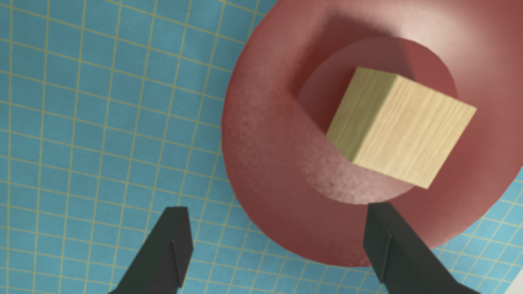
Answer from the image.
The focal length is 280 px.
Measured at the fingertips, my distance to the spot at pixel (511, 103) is 18 cm.
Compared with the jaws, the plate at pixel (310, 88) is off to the right.
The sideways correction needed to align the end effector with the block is 6 cm to the right.
